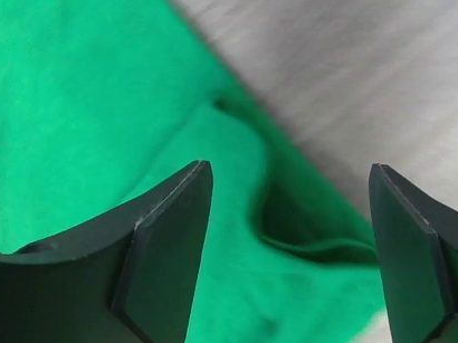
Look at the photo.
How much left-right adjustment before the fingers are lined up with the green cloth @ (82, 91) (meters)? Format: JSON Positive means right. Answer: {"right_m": -0.100}
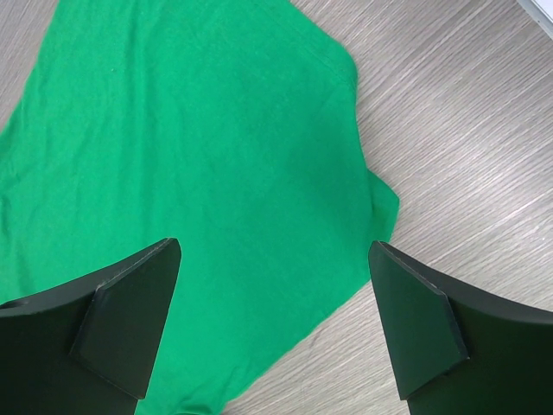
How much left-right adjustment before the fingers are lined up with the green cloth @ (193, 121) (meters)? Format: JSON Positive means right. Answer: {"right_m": -0.083}
